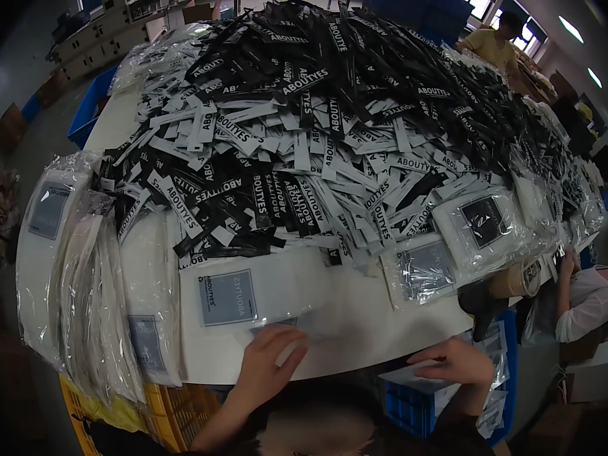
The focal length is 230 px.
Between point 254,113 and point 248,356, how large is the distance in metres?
0.348

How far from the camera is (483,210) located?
33.8 centimetres

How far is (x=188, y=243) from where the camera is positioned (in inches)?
14.46

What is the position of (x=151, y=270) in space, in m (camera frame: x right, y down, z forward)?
(-0.250, 0.070, 0.318)

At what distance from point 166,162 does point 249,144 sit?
0.184m

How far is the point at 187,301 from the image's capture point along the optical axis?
356mm

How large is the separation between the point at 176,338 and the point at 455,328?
0.617 metres

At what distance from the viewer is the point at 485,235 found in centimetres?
32.1

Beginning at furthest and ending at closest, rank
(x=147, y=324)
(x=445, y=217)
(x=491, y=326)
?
(x=491, y=326) > (x=445, y=217) > (x=147, y=324)

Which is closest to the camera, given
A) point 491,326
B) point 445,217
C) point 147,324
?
point 147,324

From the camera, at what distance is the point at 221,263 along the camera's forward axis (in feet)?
1.266

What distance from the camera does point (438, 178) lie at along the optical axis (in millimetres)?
384

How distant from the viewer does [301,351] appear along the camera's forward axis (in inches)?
10.95

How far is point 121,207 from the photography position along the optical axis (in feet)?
1.226

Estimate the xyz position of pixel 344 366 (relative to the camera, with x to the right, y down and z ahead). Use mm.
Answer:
(69, 244, 353)

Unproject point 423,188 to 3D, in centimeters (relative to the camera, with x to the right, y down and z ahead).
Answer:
(22.6, -7.5, 39.4)

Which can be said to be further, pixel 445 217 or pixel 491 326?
pixel 491 326

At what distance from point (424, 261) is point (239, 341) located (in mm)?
349

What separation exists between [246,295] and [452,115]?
0.498 m

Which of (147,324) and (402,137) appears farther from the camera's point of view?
(402,137)

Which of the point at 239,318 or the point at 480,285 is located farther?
the point at 480,285

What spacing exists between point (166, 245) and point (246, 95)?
0.933 ft

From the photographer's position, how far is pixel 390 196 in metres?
0.378
